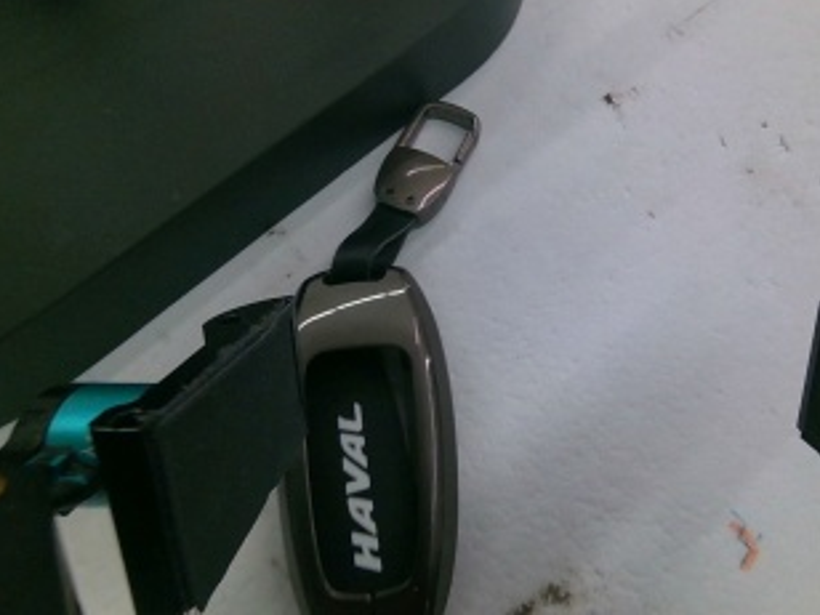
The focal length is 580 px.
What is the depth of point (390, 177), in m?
0.167
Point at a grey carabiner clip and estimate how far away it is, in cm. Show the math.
Location: (419, 177)
Opposite edges: (398, 142), (456, 175)
Size in pixels = √((456 − 398)² + (175 − 142)²) = 67 px
Real size ≈ 2.1 cm
Depth = focal length × real size ÷ size in pixels = 580 × 2.1 ÷ 67 = 18.2 cm
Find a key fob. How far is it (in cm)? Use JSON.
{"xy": [368, 488], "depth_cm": 13.6}
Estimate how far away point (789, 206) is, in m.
0.181
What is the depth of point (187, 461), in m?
0.064
